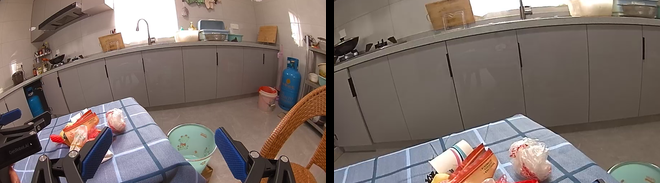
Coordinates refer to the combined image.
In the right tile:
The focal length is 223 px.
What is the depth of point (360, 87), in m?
1.416
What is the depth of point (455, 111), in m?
1.455
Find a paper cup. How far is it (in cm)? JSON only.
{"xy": [448, 156], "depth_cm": 43.1}
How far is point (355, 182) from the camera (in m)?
0.496
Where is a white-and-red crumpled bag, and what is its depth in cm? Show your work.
Pixel: (530, 158)
Opposite edges: (511, 163), (547, 156)
Apparent size = √((547 − 511)² + (163 − 156)²) = 37 px
Real size ≈ 7.3 cm
Distance from the camera = focal length × real size / apparent size = 223 × 7.3 / 37 = 44.0 cm
